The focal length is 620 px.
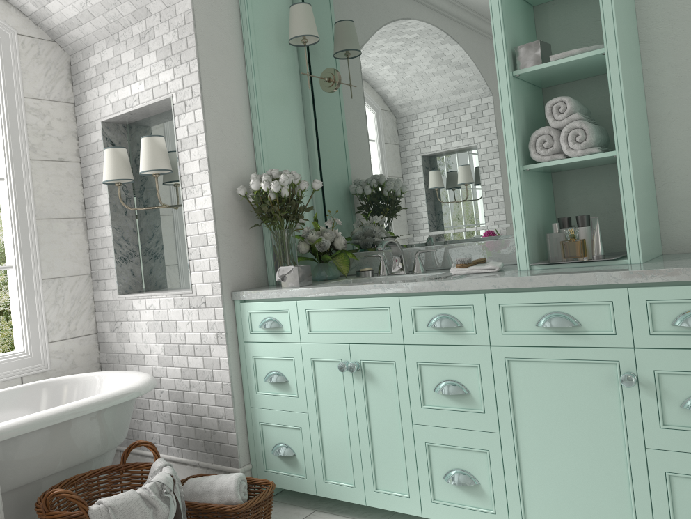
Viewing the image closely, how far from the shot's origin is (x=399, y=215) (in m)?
3.52

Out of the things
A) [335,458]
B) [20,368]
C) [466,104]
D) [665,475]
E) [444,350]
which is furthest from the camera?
[20,368]

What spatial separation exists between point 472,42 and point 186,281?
2.13 metres

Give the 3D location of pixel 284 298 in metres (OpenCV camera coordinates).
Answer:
(-0.31, 0.20, 3.18)

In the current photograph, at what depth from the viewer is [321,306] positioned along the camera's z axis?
2991mm

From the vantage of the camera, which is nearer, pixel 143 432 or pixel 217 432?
pixel 217 432

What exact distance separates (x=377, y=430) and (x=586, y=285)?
3.82 feet

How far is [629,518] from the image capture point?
7.36 ft

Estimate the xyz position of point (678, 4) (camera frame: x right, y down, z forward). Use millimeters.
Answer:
(1432, -1096, 2619)

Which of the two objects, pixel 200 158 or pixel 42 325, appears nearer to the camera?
pixel 200 158

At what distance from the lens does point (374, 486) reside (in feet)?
9.51

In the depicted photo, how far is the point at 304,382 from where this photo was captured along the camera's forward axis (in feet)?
10.2

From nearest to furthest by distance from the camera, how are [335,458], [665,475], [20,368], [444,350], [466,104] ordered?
[665,475]
[444,350]
[335,458]
[466,104]
[20,368]

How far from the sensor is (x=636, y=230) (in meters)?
2.40

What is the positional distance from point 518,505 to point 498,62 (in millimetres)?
1838

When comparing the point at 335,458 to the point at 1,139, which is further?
the point at 1,139

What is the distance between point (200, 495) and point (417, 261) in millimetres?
1534

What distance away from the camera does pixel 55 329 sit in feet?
12.4

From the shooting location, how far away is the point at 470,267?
283 cm

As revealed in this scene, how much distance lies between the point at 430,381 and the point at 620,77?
4.75 feet

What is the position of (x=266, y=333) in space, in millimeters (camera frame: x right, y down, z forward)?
(-410, 384, 3229)

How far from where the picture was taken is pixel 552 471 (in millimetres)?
2392

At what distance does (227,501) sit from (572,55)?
2413 mm
